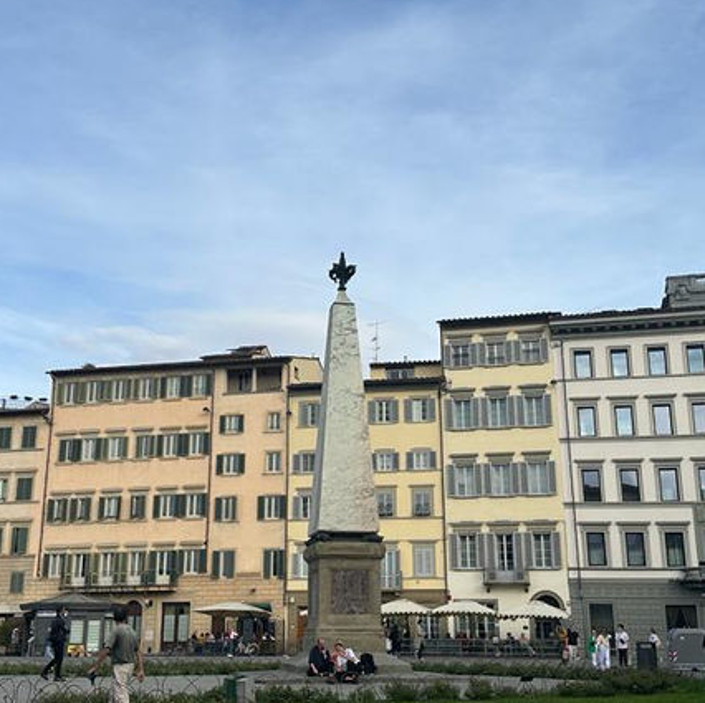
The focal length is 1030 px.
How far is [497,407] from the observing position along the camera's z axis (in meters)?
54.7

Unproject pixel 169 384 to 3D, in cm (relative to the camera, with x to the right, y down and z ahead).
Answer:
(-1062, 194, 5964)

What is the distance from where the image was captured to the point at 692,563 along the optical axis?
50.1 m

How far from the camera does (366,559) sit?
26.0 m

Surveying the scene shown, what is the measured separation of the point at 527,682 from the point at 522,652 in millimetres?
19359

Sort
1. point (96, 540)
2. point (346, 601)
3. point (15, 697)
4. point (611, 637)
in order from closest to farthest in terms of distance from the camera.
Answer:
point (15, 697)
point (346, 601)
point (611, 637)
point (96, 540)

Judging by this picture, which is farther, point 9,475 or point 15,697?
point 9,475

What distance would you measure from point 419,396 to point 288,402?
7.31 metres

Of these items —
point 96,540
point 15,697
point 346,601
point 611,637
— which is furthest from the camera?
point 96,540

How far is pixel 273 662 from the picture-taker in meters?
33.0

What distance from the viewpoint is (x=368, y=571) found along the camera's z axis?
1025 inches

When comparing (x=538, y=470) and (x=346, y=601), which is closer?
(x=346, y=601)

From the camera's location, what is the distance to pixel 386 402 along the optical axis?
184 ft

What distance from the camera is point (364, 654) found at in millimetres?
24505

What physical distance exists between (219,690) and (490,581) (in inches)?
1323

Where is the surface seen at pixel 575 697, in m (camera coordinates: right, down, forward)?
(4.59, 7.14, 21.11)

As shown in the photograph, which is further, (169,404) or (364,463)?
(169,404)

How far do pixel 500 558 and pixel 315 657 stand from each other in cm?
3000

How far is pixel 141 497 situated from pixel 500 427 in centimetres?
2040

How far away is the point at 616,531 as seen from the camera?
5133cm

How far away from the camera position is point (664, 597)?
163ft

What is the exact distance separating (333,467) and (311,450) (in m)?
28.7

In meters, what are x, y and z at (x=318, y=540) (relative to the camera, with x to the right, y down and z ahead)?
(-0.87, 4.82, 26.17)
